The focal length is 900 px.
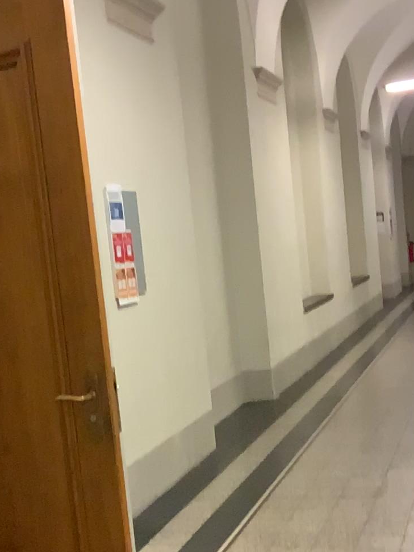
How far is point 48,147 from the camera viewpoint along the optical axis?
3.01m

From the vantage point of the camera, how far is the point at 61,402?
3.09m

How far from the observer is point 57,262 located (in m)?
3.04

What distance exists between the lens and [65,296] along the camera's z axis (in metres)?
3.04

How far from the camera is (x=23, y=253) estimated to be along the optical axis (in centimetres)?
313
